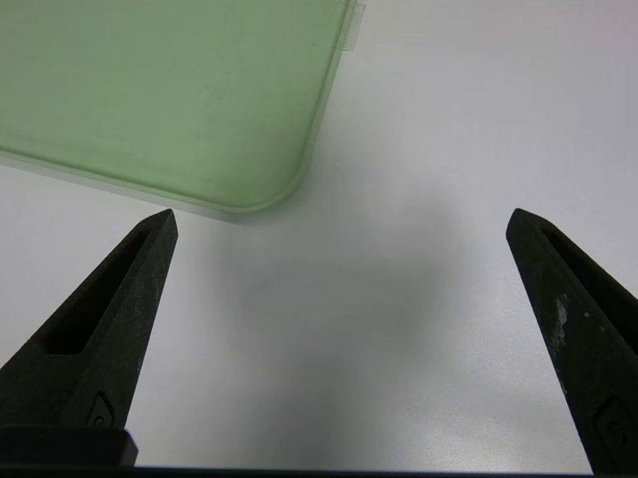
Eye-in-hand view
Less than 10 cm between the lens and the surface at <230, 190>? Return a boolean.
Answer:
False
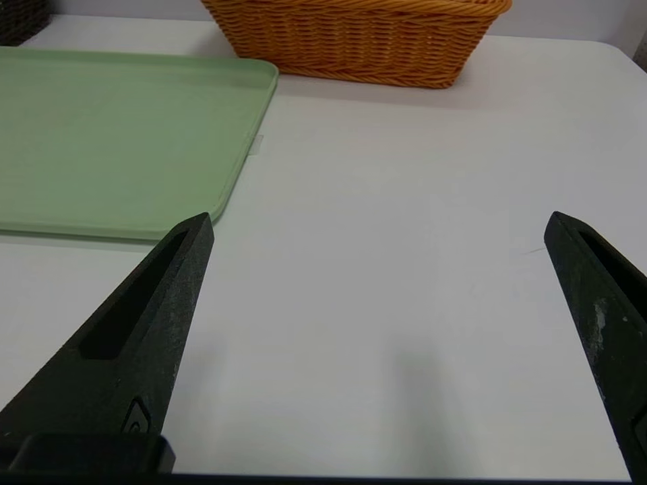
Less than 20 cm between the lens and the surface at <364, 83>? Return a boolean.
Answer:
False
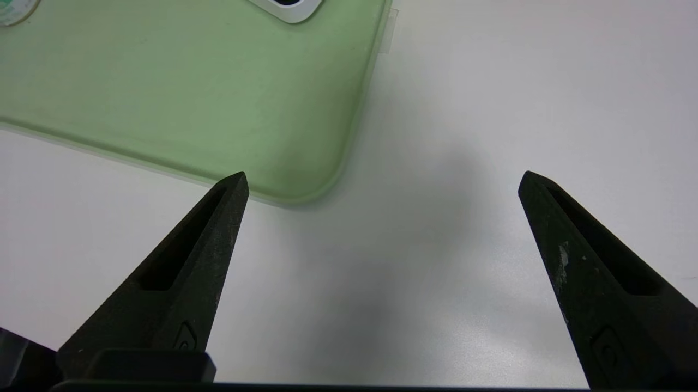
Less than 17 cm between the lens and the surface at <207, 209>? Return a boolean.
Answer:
True
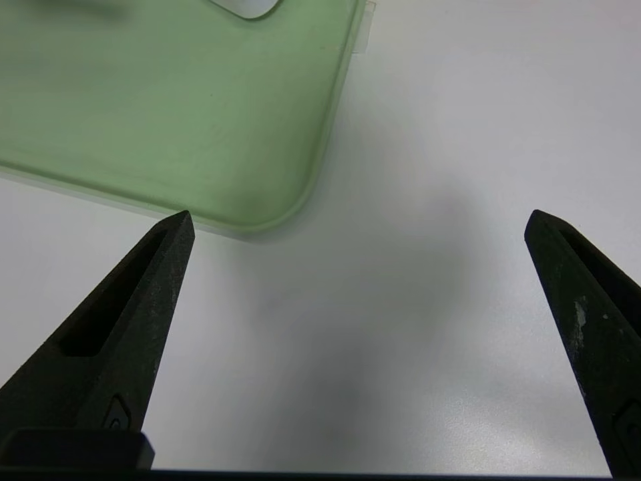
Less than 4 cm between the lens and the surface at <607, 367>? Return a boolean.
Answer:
False
